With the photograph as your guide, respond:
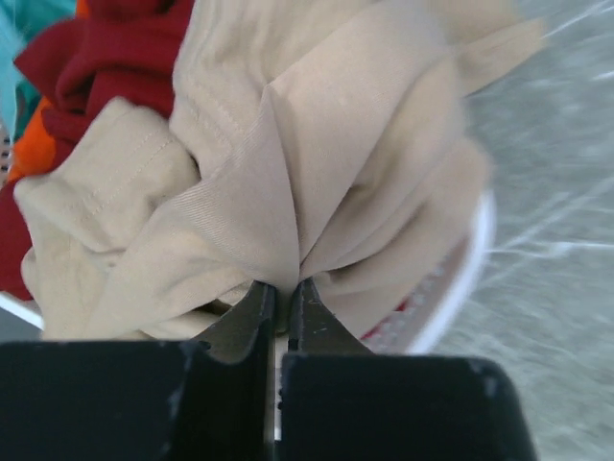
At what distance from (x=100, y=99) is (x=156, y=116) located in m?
0.033

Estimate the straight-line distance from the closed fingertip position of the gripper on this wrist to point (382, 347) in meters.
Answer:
0.143

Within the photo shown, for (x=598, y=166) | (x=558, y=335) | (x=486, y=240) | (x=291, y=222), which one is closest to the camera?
(x=291, y=222)

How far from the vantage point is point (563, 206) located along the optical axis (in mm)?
297

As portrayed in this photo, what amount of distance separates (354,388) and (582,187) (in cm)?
34.1

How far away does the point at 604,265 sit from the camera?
1.009 feet

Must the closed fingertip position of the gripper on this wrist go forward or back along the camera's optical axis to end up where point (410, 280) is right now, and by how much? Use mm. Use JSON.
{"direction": "forward", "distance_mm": 38}

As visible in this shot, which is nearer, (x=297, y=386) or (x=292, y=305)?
(x=297, y=386)

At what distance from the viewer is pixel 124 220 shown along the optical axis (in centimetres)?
16.2

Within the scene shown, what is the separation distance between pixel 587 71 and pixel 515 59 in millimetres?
53

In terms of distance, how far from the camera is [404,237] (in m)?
0.176

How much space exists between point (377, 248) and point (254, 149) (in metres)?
0.072

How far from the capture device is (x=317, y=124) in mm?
137

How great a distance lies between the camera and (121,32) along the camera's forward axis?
6.69 inches

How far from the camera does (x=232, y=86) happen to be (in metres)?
0.141

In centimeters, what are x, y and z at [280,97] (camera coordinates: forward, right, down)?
(13.7, -0.9, -4.9)

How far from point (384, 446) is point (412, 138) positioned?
0.453 feet

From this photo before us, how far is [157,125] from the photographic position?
16.5 centimetres

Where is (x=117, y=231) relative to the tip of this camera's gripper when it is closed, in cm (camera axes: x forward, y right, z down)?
(1.3, -7.6, -1.8)

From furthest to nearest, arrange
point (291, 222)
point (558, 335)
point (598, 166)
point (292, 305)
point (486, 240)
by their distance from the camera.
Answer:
point (558, 335) > point (598, 166) > point (486, 240) > point (291, 222) > point (292, 305)

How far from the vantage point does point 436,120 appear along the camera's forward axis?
151mm

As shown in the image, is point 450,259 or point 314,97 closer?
point 314,97

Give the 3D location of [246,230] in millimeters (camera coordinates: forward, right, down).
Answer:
(123, -20, -1)

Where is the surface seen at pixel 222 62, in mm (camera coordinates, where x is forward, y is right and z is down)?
(143, -32, -65)

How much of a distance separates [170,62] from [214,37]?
0.123ft

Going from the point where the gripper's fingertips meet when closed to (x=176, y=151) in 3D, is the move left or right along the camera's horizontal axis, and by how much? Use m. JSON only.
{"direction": "left", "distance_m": 0.049}

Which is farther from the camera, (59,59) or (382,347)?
(382,347)
